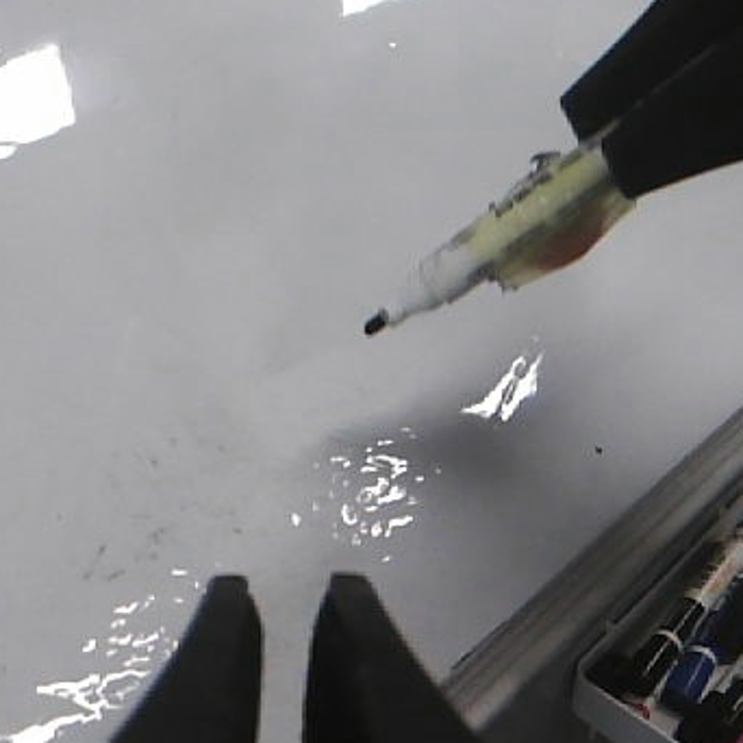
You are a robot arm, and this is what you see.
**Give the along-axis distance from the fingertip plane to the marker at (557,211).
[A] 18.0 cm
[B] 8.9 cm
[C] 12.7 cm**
A

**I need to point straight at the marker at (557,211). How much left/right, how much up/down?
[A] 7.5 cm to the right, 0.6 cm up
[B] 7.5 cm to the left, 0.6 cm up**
A

